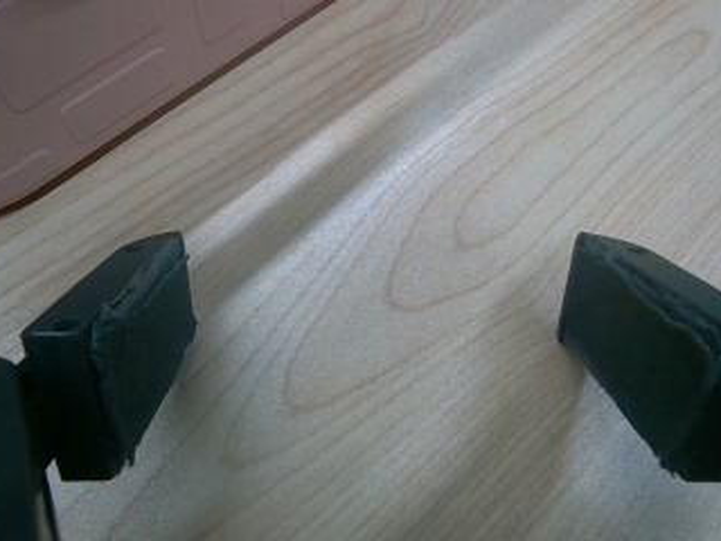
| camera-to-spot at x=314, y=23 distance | 0.149 m |
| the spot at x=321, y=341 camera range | 0.109 m |
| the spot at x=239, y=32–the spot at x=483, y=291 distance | 0.095 m |
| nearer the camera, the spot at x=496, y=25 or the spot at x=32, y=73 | the spot at x=32, y=73 |
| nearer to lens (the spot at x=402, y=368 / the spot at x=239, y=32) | the spot at x=402, y=368 |
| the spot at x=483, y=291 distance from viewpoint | 0.116 m |
